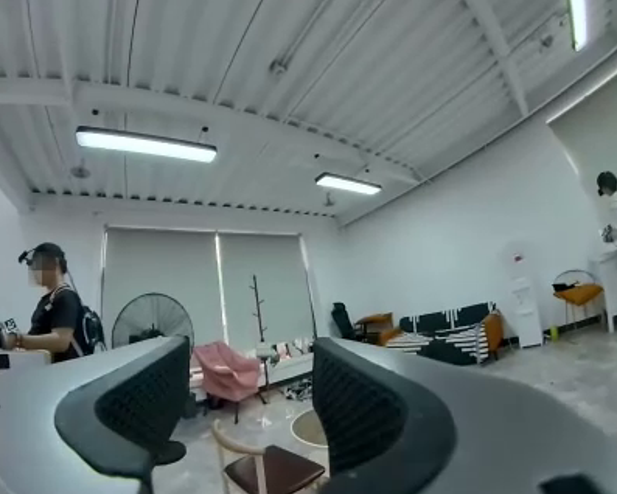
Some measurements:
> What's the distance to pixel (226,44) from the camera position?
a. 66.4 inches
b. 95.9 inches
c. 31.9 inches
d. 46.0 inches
d. 46.0 inches
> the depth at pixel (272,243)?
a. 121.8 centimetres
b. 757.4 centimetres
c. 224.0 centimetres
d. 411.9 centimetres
d. 411.9 centimetres
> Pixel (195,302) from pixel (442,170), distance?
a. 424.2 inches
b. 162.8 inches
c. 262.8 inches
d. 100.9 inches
b. 162.8 inches
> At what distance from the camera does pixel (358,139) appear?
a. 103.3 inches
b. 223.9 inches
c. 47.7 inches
a. 103.3 inches
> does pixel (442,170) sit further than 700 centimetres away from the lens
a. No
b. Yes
a. No
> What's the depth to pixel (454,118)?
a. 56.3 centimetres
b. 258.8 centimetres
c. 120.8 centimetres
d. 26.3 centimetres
b. 258.8 centimetres
